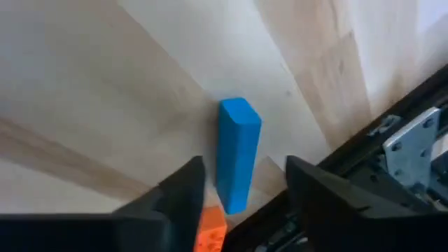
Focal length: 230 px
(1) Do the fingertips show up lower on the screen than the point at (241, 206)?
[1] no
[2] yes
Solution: 1
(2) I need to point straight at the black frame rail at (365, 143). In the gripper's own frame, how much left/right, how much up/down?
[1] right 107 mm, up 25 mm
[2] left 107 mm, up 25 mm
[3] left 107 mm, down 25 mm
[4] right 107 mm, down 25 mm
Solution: 4
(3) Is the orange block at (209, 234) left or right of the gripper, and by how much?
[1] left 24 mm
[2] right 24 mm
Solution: 1
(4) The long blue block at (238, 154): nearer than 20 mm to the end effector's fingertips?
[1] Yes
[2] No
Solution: 1
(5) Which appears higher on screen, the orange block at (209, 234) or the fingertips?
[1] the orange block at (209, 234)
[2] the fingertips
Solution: 2
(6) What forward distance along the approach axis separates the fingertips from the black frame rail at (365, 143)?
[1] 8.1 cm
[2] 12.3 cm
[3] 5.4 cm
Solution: 1
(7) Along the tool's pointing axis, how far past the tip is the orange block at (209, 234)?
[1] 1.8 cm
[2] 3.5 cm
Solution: 2
